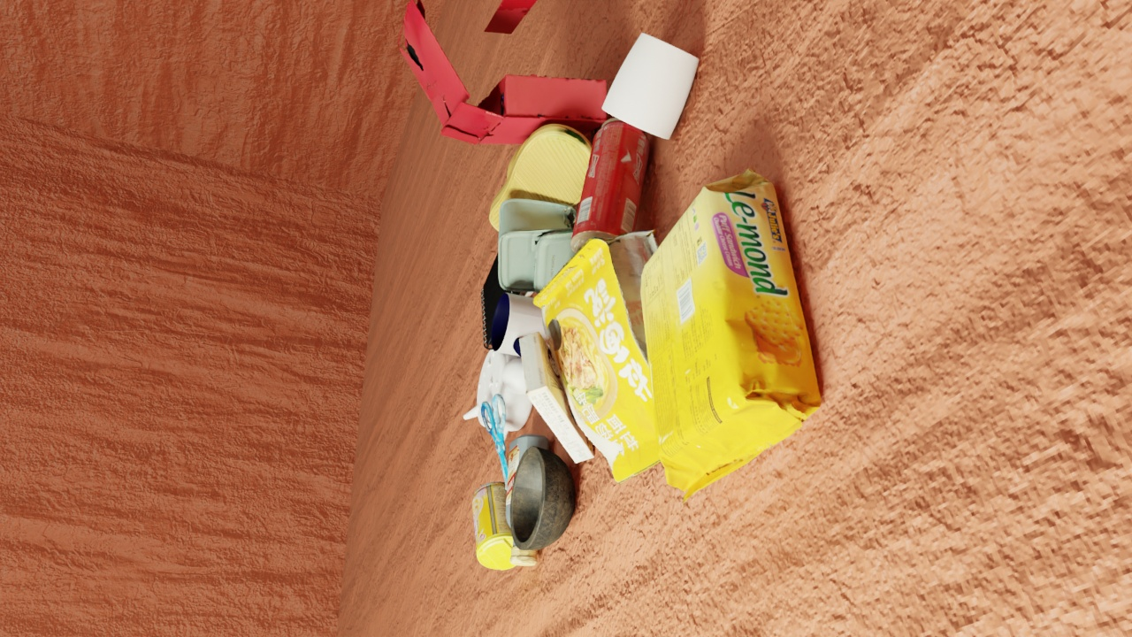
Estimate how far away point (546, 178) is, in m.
1.026
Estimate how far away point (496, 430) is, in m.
1.136
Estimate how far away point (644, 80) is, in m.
0.843
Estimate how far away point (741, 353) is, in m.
0.635
